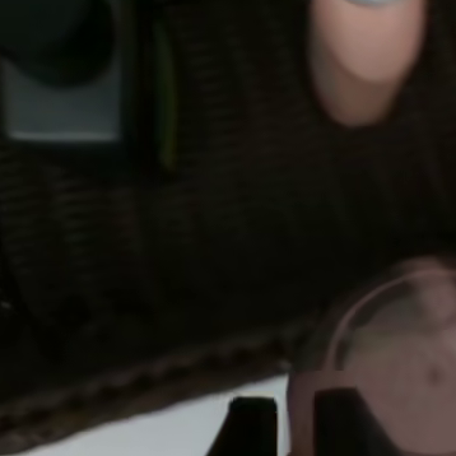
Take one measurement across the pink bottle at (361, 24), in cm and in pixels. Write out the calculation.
Physical span ≈ 3.3 cm
Opposite edges: (312, 24), (424, 24)
Apparent span = 424 - 312 = 112 px
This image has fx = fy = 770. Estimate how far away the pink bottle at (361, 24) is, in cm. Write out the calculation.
Distance from the camera = focal length · physical span / apparent span = 770 · 3.3 / 112 = 22.7 cm
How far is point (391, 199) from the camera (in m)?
0.322
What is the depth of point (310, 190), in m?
0.324
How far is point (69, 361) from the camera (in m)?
0.274
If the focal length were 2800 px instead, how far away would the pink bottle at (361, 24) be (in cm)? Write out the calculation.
Distance from the camera = focal length · physical span / apparent span = 2800 · 3.3 / 112 = 82.5 cm
